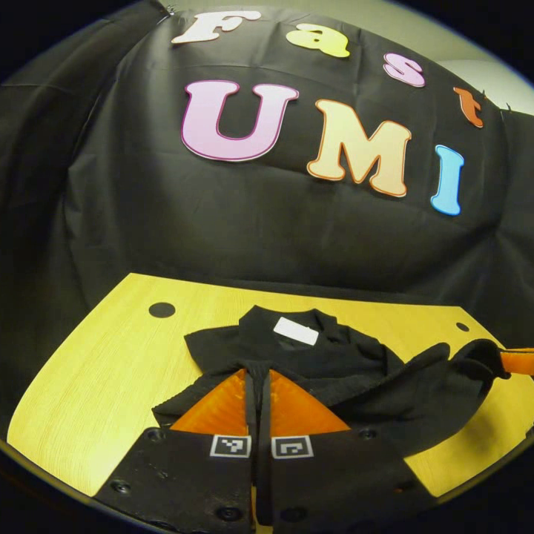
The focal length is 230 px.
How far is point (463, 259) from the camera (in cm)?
67.0
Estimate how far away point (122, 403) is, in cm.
19.4
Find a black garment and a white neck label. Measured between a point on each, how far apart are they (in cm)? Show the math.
Black garment: at (322, 363), depth ≈ 32.5 cm
White neck label: at (296, 331), depth ≈ 41.0 cm
Difference across the image ≈ 4.8 cm
Depth difference = 41.0 − 32.5 = 8.5 cm
Distance = √(difference across the image² + depth difference²) = √(4.8² + 8.5²) = 9.8 cm
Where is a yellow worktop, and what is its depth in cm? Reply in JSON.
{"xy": [99, 394], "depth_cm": 19.2}
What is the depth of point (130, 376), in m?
0.24
